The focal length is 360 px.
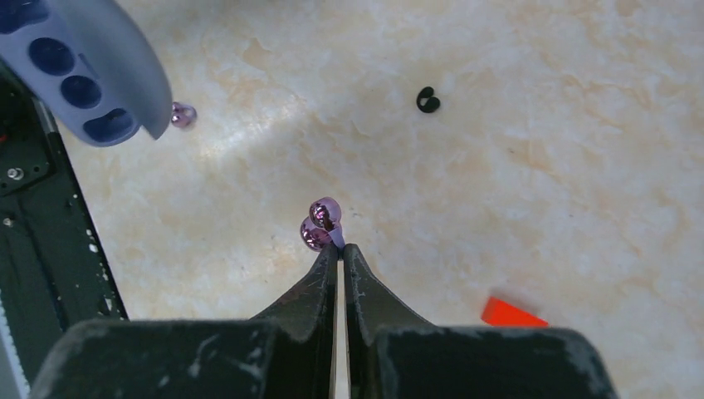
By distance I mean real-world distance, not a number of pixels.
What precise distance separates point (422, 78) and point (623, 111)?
8.19 inches

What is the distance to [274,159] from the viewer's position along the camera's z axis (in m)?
0.386

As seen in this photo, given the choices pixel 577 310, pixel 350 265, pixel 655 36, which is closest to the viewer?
pixel 350 265

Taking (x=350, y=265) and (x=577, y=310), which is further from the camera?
(x=577, y=310)

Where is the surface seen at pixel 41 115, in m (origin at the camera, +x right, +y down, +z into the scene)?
(-0.361, -0.100, 0.411)

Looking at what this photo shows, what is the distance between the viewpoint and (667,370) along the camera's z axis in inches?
13.16

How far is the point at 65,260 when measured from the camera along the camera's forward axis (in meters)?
0.387

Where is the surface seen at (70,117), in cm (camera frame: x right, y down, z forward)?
(-11.0, -3.3, 13.8)

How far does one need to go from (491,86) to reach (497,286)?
20.6 cm

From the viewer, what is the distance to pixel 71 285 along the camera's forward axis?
1.259 feet

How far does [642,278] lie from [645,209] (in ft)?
0.225

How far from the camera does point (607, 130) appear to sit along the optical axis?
0.363 m

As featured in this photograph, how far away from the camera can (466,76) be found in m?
0.380

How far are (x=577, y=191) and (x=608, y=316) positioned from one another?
4.87 inches

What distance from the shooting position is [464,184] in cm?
36.8

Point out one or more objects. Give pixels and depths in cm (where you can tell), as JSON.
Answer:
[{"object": "lilac earbud", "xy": [320, 224], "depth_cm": 13.7}, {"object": "case", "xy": [83, 67]}]

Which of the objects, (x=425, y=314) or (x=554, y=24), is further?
(x=554, y=24)

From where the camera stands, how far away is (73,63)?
13.1 cm
